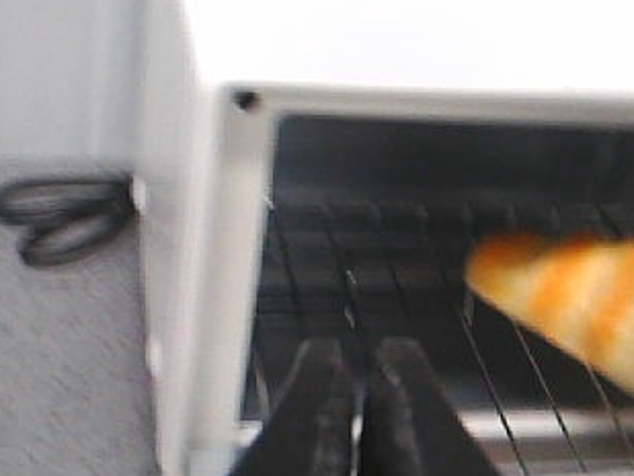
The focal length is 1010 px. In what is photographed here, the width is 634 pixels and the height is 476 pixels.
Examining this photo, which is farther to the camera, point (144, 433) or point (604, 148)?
point (604, 148)

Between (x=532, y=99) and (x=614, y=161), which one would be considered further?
(x=614, y=161)

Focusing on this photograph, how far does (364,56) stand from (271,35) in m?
0.031

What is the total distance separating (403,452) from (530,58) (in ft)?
0.912

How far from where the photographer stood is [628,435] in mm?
433

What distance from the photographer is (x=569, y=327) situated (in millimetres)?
405

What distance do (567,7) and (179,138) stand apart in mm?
165

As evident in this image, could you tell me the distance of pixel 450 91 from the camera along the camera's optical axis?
31.7cm

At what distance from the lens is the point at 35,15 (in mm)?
591

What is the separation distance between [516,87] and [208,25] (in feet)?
0.336

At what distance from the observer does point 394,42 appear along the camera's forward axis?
0.339 metres

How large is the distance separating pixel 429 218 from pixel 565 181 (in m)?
0.090

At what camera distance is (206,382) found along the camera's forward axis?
0.381 metres

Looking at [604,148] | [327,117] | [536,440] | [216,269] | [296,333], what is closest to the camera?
[327,117]

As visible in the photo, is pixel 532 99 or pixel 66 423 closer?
pixel 532 99

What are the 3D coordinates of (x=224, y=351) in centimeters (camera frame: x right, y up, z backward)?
(-3.3, -4.1, -37.4)

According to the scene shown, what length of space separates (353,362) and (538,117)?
0.245 meters

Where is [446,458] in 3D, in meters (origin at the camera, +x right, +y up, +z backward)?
(0.011, -0.018, -0.087)

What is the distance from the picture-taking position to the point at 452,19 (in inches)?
14.44

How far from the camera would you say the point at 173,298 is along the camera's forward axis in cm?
37.7

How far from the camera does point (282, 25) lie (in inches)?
13.17

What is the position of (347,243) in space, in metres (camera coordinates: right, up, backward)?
(0.016, -0.003, -0.538)

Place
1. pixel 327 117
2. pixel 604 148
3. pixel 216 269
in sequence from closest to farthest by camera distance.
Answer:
pixel 327 117 < pixel 216 269 < pixel 604 148
